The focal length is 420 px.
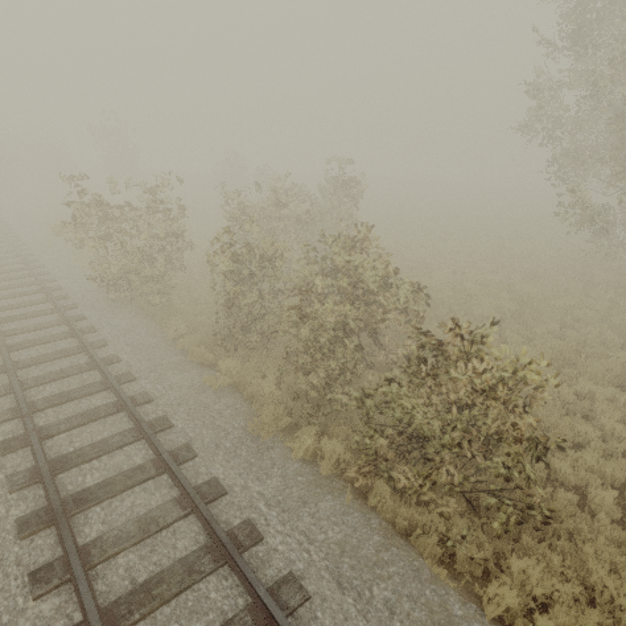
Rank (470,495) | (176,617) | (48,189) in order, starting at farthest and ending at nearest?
(48,189)
(470,495)
(176,617)

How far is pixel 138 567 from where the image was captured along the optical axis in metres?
5.69

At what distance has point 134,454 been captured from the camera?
7575 millimetres

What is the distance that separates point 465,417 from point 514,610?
2.42m

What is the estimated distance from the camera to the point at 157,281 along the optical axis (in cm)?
1348

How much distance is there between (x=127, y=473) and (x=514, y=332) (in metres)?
11.0

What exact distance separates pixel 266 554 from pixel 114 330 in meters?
8.48

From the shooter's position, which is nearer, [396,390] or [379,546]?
[379,546]

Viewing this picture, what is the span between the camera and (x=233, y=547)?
5646 millimetres

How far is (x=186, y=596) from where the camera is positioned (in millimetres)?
5335

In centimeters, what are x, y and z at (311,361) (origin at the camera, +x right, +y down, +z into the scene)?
(0, 95, 857)

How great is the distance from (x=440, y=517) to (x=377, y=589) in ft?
6.22

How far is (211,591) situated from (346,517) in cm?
210

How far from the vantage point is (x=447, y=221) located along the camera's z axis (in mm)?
30071

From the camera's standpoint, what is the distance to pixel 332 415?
8.89 meters

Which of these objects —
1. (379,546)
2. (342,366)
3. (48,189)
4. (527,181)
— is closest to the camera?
(379,546)

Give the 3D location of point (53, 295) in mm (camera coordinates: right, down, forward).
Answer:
(-8052, -598, 13843)

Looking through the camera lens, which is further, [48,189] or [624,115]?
[48,189]

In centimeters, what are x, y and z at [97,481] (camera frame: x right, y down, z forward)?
(-337, 264, 704)

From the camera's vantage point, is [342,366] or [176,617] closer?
[176,617]

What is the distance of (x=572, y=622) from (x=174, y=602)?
15.9ft
